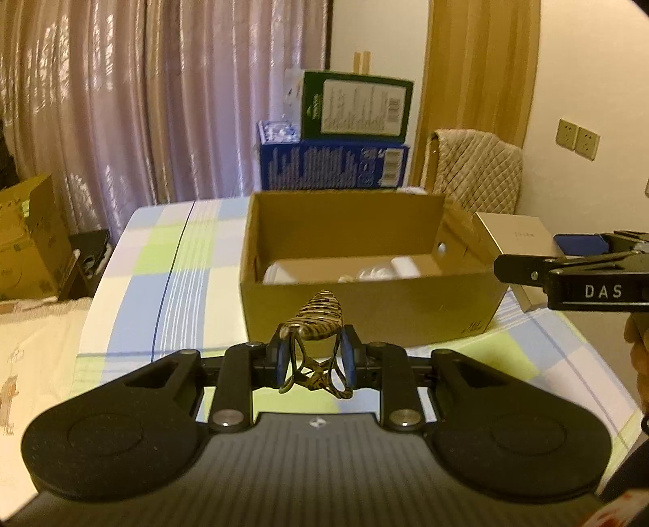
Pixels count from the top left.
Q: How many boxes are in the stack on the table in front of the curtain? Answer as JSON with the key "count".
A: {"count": 2}
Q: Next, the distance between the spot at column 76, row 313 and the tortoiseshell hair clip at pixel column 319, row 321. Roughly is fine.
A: 94cm
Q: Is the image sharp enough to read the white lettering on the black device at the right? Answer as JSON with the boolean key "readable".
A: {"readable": true}
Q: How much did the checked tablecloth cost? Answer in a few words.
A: The photo can't tell us.
